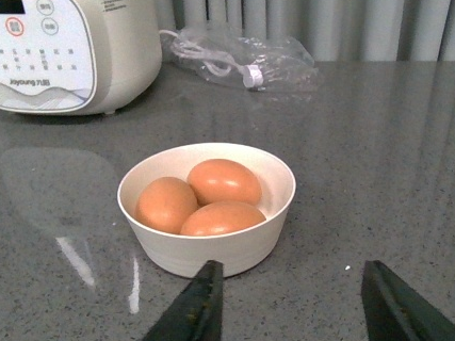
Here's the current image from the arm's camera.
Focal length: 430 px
side shift to align with the top egg at pixel [214, 179]:
3.4 centimetres left.
range to the bowl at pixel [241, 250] from gripper tips:
15.4 centimetres.
depth to the top egg at pixel [214, 179]:
30.3 centimetres.
